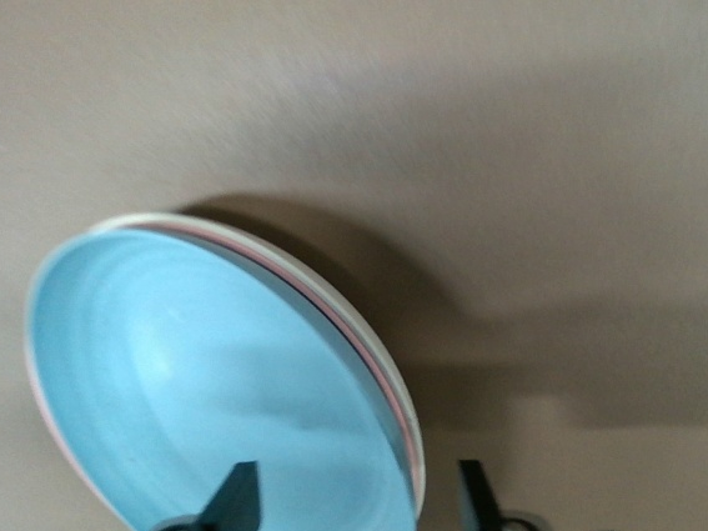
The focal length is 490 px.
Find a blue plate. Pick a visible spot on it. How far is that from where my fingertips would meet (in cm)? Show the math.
Where the fingertips would meet: pixel (359, 477), depth ≈ 16.4 cm
Blue plate: pixel (214, 400), depth ≈ 20.5 cm
Forward = object depth − fingertip depth = 20.5 − 16.4 = 4.1 cm
Right of the fingertips ≈ -6.5 cm
Down from the fingertips ≈ -1.8 cm
Total distance = √(forward² + right² + down²) = √(4.1² + (-6.5)² + (-1.8)²) = 7.9 cm
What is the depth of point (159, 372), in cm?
20.7
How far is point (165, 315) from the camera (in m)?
0.19
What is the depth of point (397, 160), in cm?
16.3
